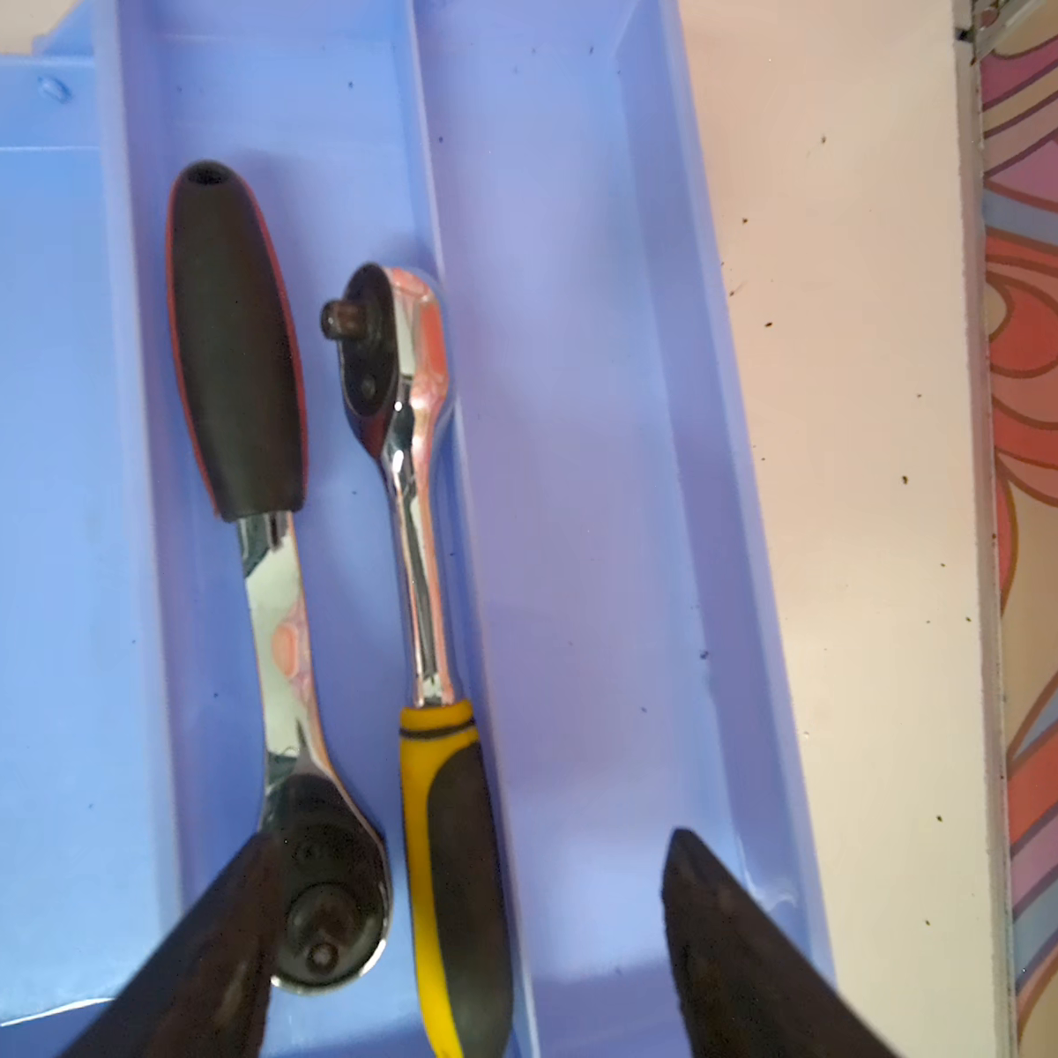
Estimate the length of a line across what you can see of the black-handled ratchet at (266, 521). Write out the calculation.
Actual size: about 14.8 cm
Endpoints: (207, 162), (343, 983)
Size in the image = sqrt((343 - 207)^2 + (983 - 162)^2) = 832 px
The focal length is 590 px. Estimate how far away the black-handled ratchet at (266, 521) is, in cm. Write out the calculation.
Depth = focal length * actual size / size in the image = 590 * 14.8 / 832 = 10.5 cm
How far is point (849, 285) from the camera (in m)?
0.29
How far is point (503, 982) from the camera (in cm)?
11.2
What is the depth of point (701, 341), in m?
0.13
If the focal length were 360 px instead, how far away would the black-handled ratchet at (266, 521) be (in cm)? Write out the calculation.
Depth = focal length * actual size / size in the image = 360 * 14.8 / 832 = 6.4 cm
